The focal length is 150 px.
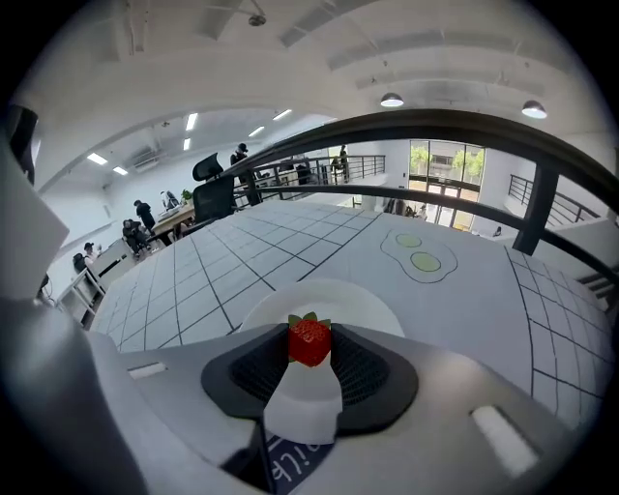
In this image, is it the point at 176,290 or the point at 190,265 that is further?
the point at 190,265

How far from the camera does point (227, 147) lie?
4995 millimetres

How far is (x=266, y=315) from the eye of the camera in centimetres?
14.3

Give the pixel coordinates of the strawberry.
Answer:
[309,340]

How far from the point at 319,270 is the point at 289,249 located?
84 mm

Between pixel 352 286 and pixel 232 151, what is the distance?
7.460 metres

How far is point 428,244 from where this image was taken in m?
0.212

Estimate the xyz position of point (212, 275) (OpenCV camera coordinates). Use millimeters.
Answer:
(-178, 45, 237)

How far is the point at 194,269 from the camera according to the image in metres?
0.263

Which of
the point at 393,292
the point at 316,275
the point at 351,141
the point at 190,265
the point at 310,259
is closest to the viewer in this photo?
the point at 393,292

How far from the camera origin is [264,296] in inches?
7.10

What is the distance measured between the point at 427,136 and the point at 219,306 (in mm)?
557

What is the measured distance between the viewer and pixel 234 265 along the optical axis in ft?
0.828

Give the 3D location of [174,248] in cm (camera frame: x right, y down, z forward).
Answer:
(-45.6, -0.4, 38.9)

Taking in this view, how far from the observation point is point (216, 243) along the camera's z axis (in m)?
0.357

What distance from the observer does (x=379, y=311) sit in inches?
5.04

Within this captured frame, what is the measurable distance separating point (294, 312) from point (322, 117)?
5600mm
